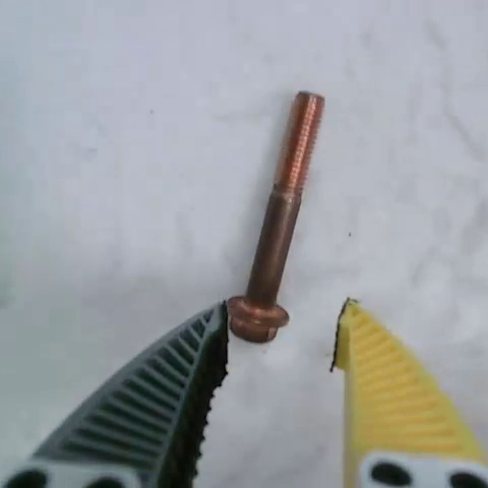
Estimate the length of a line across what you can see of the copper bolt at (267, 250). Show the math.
True size ≈ 8.0 cm
Opposite edges: (253, 340), (292, 101)
Apparent size = √((292 - 253)² + (340 - 101)²) = 242 px
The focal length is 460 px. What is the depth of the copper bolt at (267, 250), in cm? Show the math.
Depth = focal length · true size / apparent size = 460 · 8.0 / 242 = 15.2 cm
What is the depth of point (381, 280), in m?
0.162
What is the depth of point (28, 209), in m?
0.166
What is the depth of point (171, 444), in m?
0.082
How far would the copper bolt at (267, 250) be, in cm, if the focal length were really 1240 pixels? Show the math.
Depth = focal length · true size / apparent size = 1240 · 8.0 / 242 = 41.0 cm
